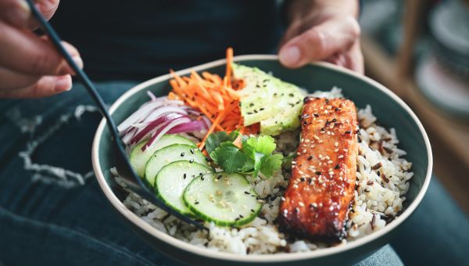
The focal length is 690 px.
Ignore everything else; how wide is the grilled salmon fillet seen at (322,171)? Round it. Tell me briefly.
4 centimetres or so.
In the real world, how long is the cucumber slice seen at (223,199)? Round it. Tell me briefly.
5 centimetres, roughly.
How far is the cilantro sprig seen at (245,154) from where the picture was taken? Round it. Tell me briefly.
It's about 46 centimetres away.
